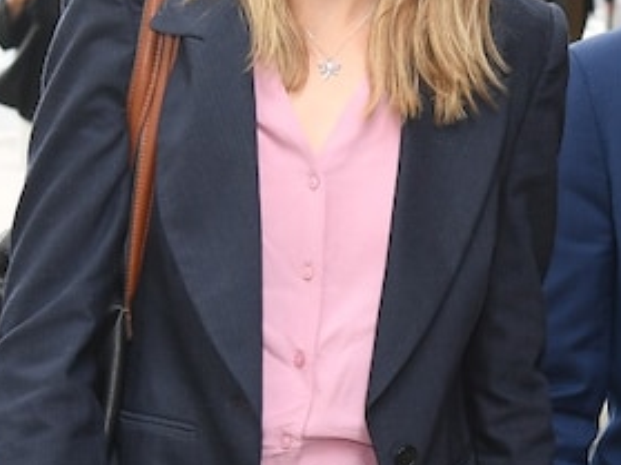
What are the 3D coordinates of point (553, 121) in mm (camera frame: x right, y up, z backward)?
(275, 126, -2639)

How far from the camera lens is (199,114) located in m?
2.41

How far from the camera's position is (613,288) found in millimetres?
2969

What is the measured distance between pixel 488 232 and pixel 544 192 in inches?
5.8

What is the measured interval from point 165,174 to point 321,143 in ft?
0.62

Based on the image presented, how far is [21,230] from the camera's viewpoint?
238 centimetres

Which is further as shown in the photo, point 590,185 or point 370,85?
point 590,185

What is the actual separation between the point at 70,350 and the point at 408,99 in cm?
46

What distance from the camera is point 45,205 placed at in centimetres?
237

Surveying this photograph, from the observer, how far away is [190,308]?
93.8 inches

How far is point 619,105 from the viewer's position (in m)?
3.00

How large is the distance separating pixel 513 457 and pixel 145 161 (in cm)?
53

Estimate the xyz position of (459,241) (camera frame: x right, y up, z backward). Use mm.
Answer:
(157, -9, -2467)

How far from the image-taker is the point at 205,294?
2.36 metres

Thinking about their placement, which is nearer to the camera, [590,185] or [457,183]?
[457,183]

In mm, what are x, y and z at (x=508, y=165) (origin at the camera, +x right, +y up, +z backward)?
(219, 74, -2577)

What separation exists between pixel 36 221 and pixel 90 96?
138 mm

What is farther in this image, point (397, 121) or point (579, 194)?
point (579, 194)

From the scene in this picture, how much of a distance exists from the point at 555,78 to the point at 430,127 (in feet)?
0.72

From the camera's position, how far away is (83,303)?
7.69ft

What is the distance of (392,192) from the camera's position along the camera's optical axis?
8.16 feet
